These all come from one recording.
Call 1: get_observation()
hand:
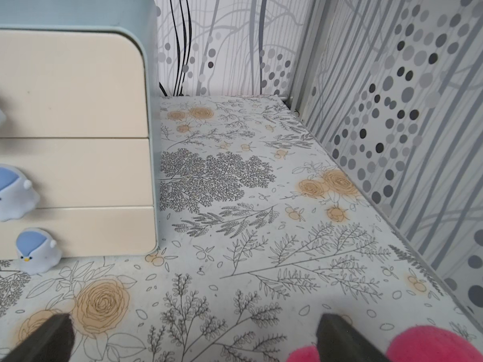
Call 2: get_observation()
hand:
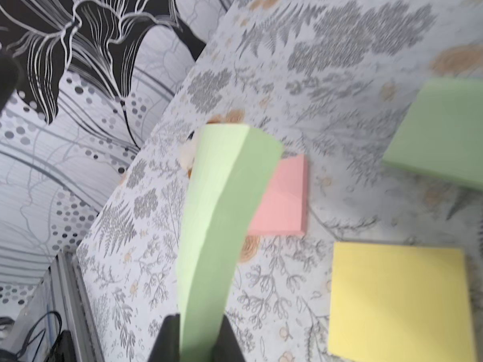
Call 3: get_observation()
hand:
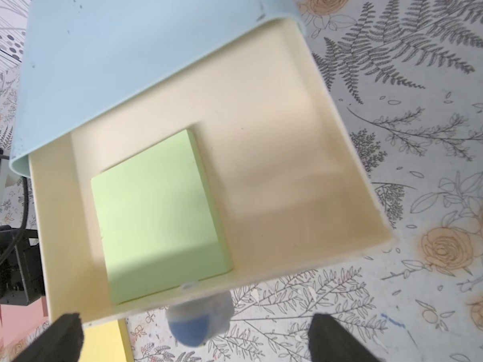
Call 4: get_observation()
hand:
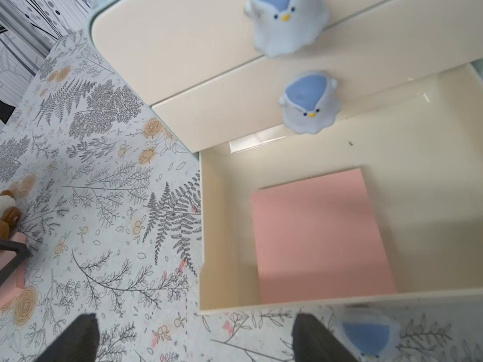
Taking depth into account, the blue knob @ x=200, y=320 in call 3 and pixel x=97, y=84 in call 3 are 11.6 centimetres apart.
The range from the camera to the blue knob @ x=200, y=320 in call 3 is 11.5 centimetres.
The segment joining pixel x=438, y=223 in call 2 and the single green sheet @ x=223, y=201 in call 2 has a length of 20.9 centimetres.
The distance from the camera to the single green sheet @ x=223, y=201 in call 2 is 6.9 centimetres.
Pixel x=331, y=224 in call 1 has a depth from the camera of 29.0 centimetres.
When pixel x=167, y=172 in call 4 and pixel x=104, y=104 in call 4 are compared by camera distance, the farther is pixel x=104, y=104 in call 4.
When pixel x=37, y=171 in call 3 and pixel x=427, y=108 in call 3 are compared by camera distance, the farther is pixel x=427, y=108 in call 3.
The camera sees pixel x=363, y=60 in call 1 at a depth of 40.5 centimetres.
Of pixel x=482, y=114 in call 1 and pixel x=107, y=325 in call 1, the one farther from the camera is pixel x=482, y=114 in call 1.
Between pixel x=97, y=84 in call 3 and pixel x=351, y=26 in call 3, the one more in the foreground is pixel x=97, y=84 in call 3.
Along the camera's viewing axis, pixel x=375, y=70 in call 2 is 30.2 centimetres out.
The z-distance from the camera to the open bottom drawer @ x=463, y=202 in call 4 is 18.7 centimetres.
